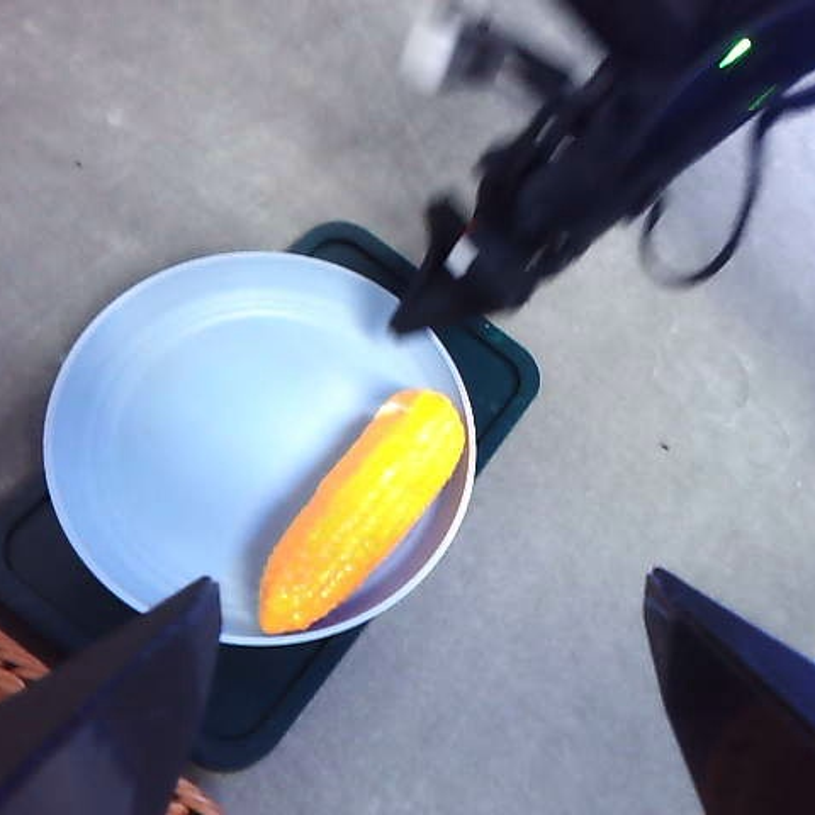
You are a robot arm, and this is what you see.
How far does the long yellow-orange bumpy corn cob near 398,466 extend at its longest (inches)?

5.4 in

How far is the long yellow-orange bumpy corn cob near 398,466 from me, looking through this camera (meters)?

0.359 m

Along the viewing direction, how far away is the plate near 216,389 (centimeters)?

40.7 cm

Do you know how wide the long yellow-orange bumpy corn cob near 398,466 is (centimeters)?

4.5 cm

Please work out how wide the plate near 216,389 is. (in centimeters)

19.8 cm

